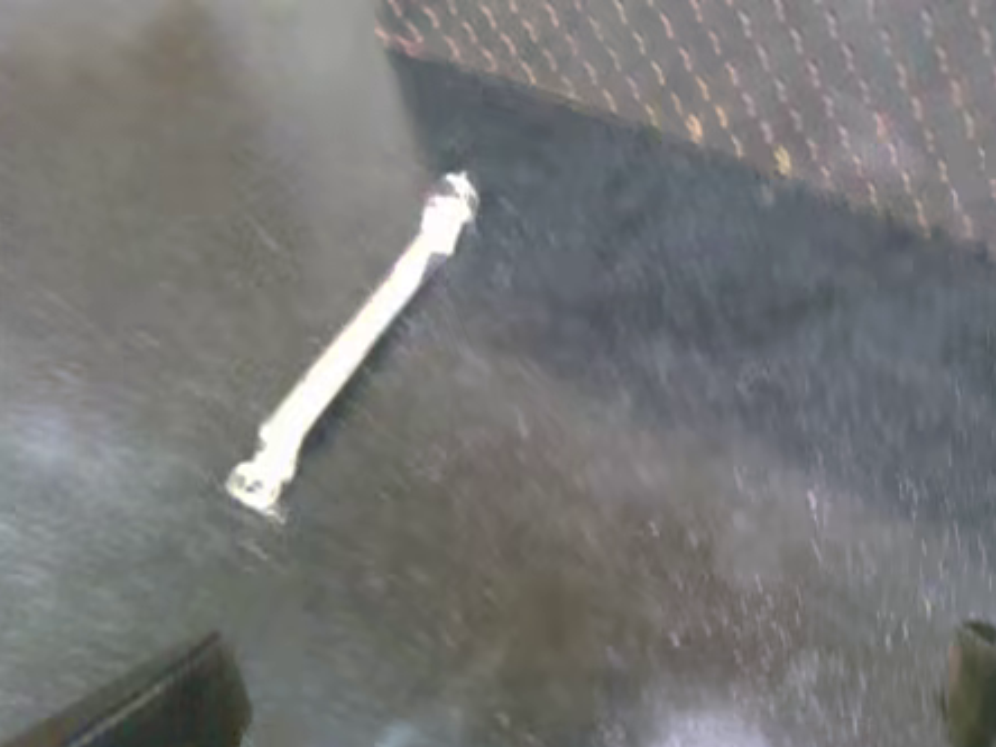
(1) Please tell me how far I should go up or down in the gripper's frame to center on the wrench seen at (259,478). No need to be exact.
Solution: 0.09 meters down
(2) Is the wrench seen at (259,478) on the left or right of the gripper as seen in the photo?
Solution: left
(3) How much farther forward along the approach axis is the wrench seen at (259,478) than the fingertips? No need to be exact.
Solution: 0.19 meters
